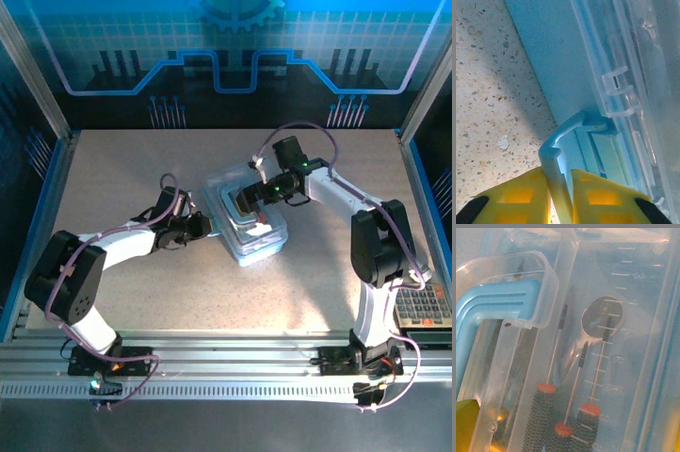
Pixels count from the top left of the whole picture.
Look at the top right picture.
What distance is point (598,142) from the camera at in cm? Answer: approximately 9.7cm
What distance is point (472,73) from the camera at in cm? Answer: approximately 11.5cm
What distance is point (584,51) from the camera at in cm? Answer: approximately 8.1cm
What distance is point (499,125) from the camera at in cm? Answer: approximately 12.5cm
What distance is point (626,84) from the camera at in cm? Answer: approximately 8.1cm
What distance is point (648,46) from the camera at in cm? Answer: approximately 7.5cm
